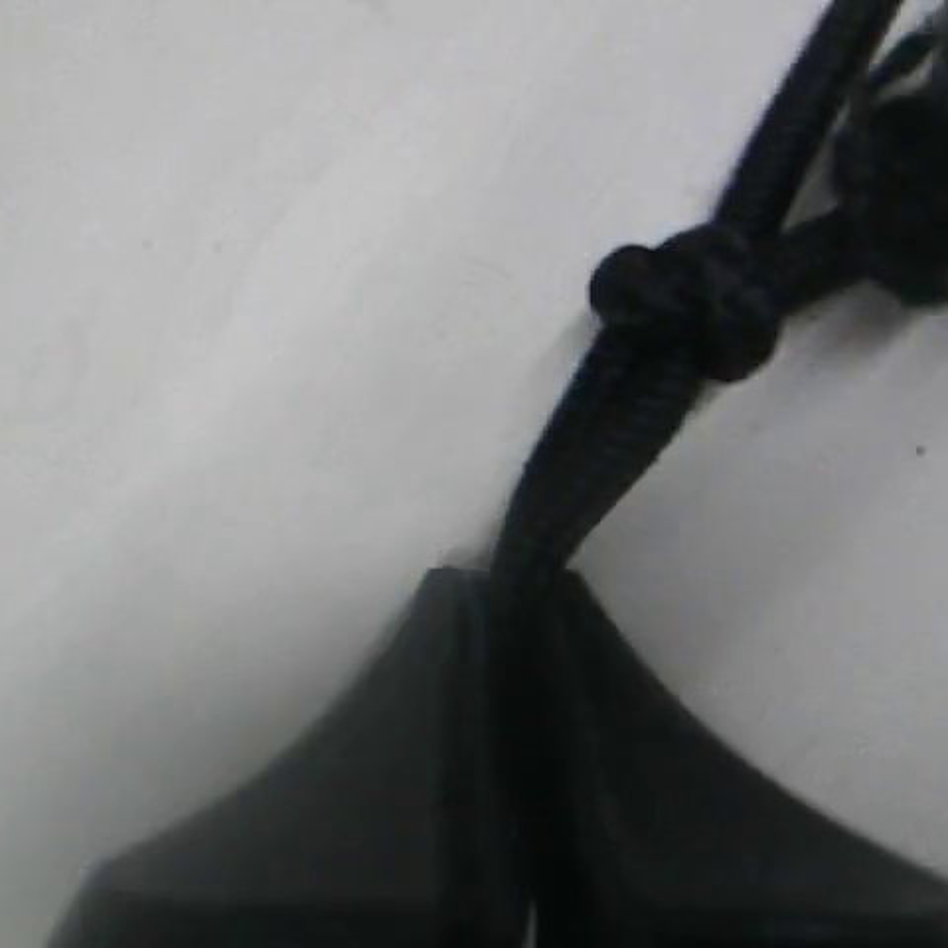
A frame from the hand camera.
the knot near x=694, y=291 aperture needed (meters): 0.016
